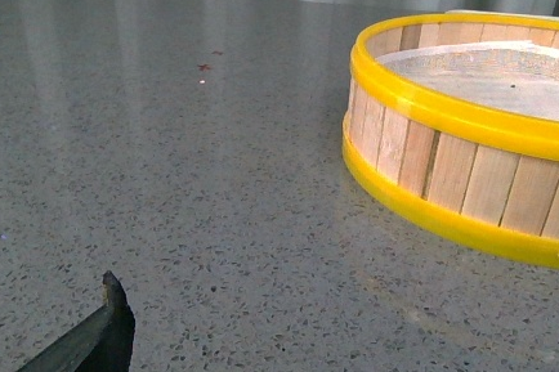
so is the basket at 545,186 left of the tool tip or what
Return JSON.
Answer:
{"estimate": false}
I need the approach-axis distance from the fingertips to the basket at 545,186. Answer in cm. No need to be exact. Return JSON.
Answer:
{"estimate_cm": 11}
